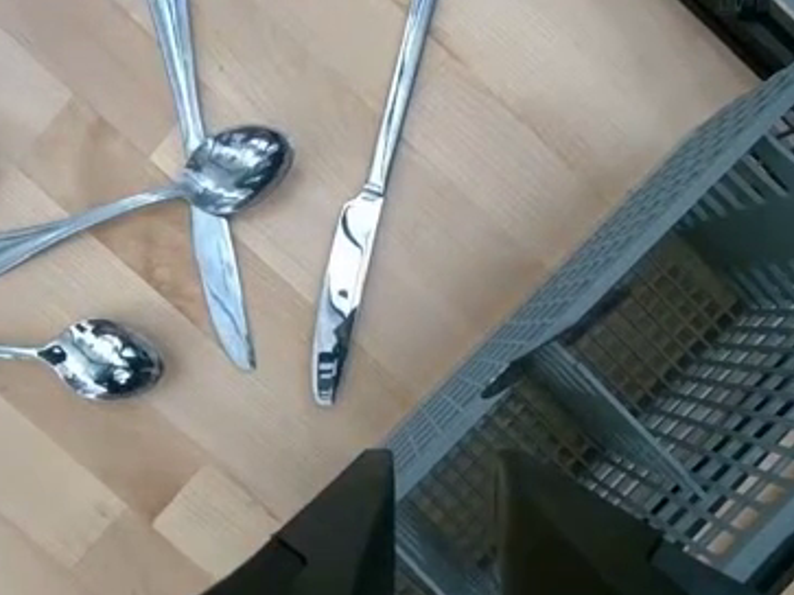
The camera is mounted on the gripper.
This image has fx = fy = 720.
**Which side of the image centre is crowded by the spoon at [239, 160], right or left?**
left

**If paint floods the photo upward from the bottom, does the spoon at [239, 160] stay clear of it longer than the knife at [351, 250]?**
yes

